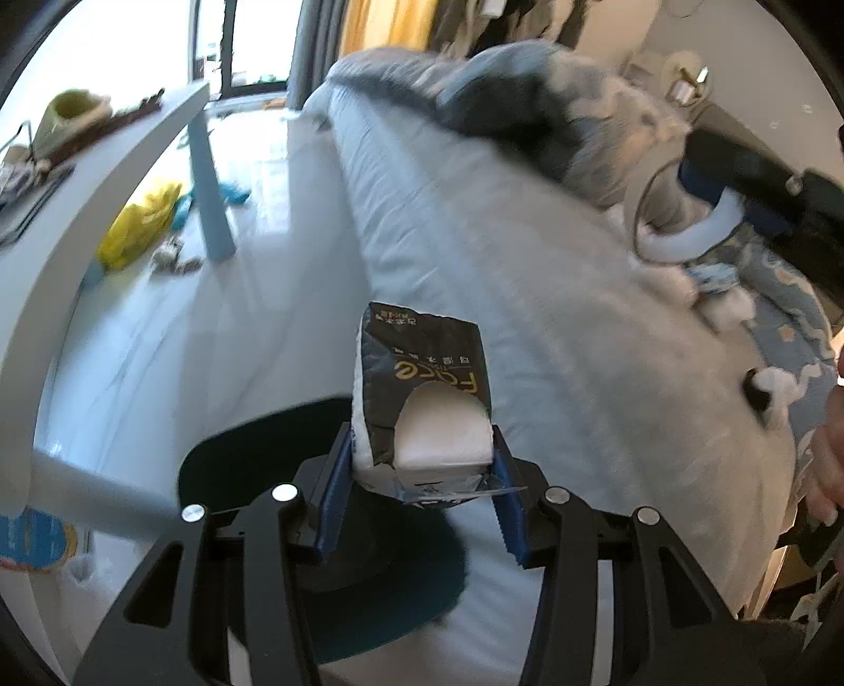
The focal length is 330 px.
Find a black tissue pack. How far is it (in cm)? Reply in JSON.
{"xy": [422, 391], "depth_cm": 11.0}
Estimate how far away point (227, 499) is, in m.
0.257
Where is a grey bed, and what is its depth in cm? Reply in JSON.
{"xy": [528, 296], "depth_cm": 19.8}
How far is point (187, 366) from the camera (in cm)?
53.4
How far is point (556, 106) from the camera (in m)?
0.204
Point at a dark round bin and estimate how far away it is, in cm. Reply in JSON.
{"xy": [400, 563], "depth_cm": 38.5}
